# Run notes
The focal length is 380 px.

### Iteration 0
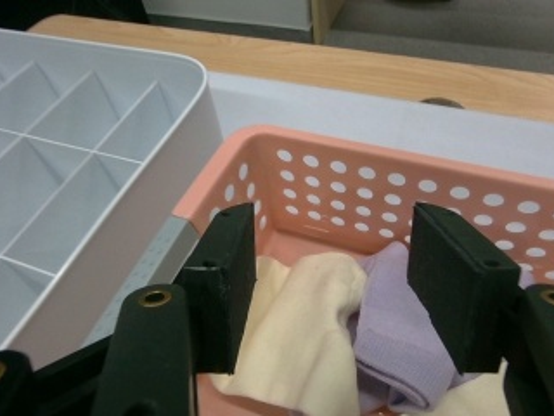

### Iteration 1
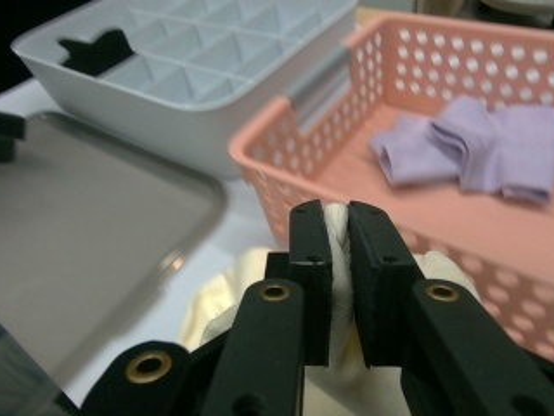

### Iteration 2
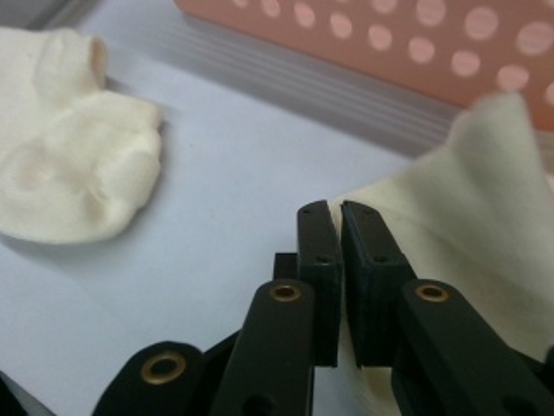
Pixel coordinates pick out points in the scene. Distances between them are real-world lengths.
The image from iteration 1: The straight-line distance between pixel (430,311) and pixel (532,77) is 0.290 metres.
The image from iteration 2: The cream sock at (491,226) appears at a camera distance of 0.104 metres.
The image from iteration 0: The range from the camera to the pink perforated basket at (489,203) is 0.169 metres.
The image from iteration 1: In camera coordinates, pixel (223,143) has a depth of 0.293 metres.
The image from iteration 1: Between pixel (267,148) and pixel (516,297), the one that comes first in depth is pixel (516,297).
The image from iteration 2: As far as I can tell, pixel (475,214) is 0.105 metres from the camera.
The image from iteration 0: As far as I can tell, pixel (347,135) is 0.301 metres from the camera.
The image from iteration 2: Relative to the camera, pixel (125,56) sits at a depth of 0.177 metres.
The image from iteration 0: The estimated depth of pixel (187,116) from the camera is 0.223 metres.
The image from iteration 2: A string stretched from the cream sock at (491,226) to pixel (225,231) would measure 0.085 metres.
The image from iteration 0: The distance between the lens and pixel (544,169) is 0.255 metres.
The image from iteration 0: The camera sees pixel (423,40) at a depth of 1.358 metres.
